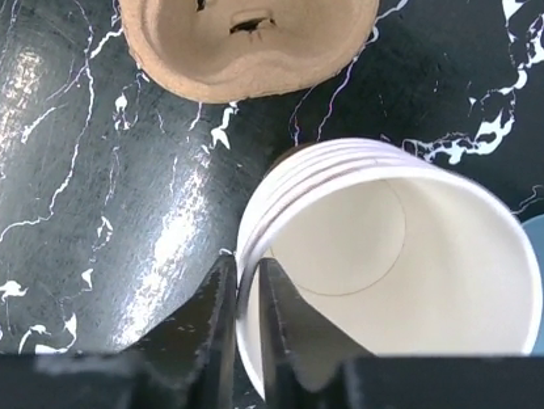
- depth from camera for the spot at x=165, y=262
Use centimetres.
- I'd say 30.2 cm.
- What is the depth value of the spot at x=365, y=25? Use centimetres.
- The spot at x=365, y=25 sits about 21.0 cm away.
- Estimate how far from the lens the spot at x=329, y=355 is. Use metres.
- About 0.079 m from the camera.
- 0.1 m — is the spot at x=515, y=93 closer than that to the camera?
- no
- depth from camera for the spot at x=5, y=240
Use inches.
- Roughly 11.5 in from the viewpoint.
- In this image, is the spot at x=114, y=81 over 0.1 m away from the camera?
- yes
